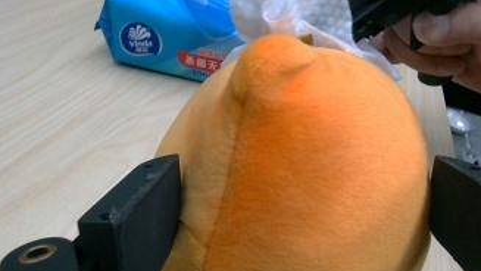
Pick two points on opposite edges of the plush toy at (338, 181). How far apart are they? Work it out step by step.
Real span ≈ 6.7 cm
Edges: (183, 181), (427, 181)
Span in pixels = 427 - 183 = 244 px
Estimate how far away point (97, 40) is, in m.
0.309
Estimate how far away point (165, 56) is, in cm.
26.7
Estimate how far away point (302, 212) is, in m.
0.074
